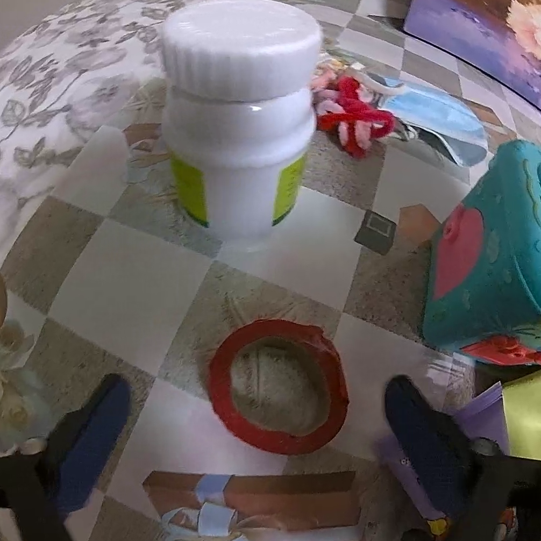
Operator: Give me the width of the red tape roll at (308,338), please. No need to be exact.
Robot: roughly 2 inches
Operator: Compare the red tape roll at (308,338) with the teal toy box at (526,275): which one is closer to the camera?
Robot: the teal toy box
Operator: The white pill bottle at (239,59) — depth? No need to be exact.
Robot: roughly 3 inches
